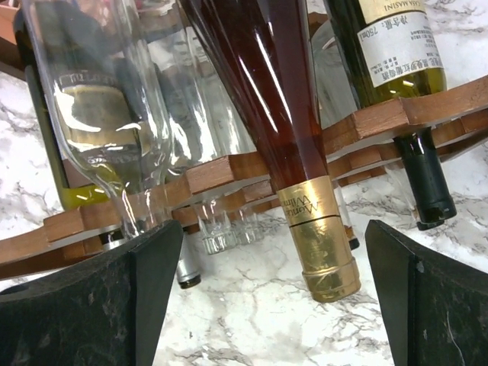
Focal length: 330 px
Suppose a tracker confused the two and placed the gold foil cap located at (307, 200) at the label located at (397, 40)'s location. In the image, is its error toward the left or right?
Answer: Right
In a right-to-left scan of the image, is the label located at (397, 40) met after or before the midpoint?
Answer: Before
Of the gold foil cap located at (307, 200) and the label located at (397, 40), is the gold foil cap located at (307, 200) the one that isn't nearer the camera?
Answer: No
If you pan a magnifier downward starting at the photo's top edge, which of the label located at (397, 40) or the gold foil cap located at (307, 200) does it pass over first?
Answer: The label
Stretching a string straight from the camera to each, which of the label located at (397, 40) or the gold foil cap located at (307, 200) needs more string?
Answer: The label
